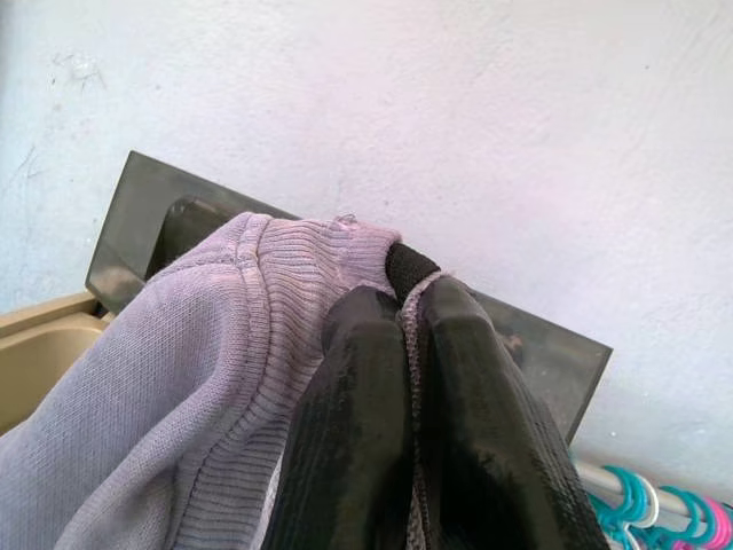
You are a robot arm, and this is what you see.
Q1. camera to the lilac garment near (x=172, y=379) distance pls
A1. 86 millimetres

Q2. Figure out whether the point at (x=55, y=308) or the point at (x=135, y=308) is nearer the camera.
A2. The point at (x=135, y=308)

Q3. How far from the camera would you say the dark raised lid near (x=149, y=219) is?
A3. 385 millimetres

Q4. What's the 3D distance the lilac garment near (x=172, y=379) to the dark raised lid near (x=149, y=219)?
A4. 338 millimetres

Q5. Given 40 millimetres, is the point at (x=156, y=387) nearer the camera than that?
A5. No

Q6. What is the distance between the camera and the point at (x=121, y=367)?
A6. 88 millimetres

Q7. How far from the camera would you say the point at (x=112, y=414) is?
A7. 86 millimetres

